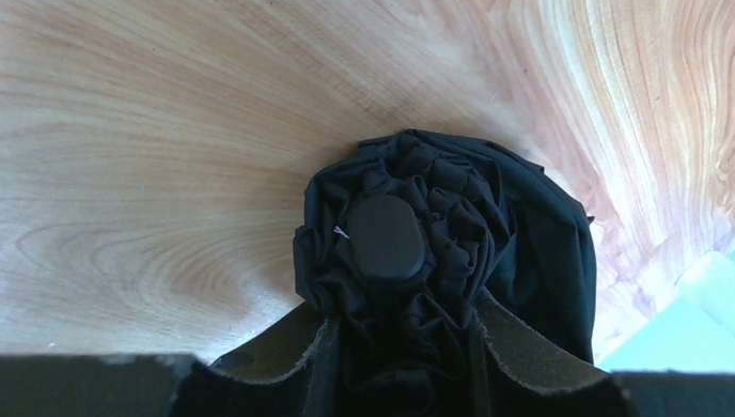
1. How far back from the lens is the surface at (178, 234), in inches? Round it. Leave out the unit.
5
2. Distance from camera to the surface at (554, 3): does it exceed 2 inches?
Yes.
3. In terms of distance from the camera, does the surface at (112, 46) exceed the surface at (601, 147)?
No.
